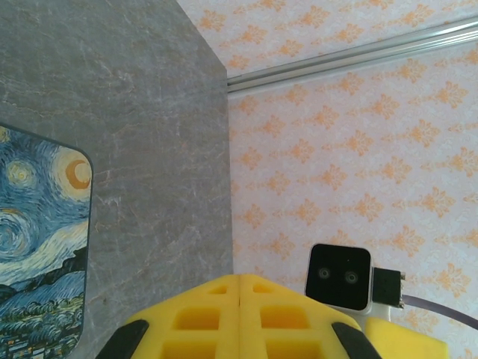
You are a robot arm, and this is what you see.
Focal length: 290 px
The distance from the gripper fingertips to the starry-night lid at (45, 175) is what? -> Approximately 5.5 inches.
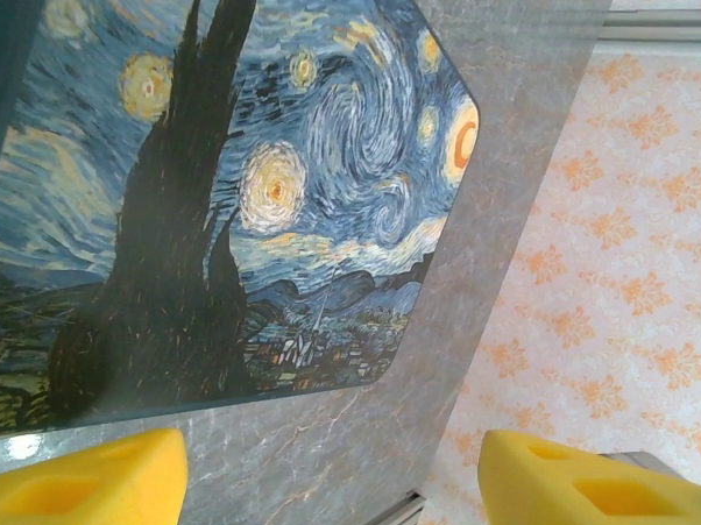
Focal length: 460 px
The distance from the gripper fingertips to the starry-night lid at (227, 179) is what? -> Approximately 2.4 inches.
